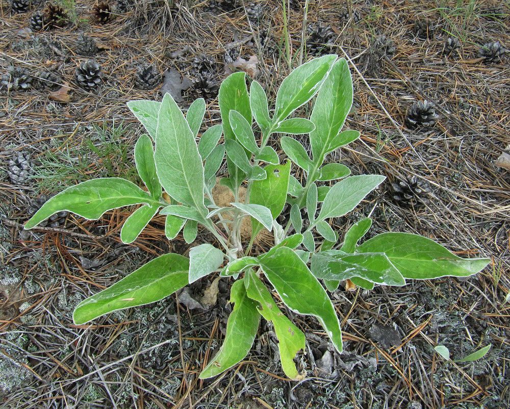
[request] i need the depth for pixel (x=333, y=203)
1: 223 millimetres 2: 925 millimetres 3: 455 millimetres
[reply] 3
[request] Depth to the narrow lanceolate leaf at (x=421, y=256), please.
1: 422 millimetres 2: 244 millimetres
[reply] 1
[request] How far apart, point to point, are the pine cone at (x=410, y=191) and the narrow lanceolate leaf at (x=421, y=256)?
1: 312 millimetres 2: 641 millimetres 3: 152 millimetres
[reply] 3
[request] Judging by depth only, is the pine cone at (x=410, y=191) nearer to the viewer than pixel (x=346, y=46)?
1: No 2: Yes
[reply] 2
[request] How far into the scene is pixel (x=17, y=348), counting from the camera?
1: 107 millimetres 2: 449 millimetres 3: 172 millimetres 4: 278 millimetres
[reply] 2
[request] Let me know the depth of pixel (x=171, y=166).
1: 415 millimetres 2: 796 millimetres 3: 1527 millimetres 4: 2931 millimetres
[reply] 1
[request] Let me check the distance from pixel (x=333, y=203) to pixel (x=346, y=46).
1: 604 millimetres 2: 354 millimetres
[reply] 2
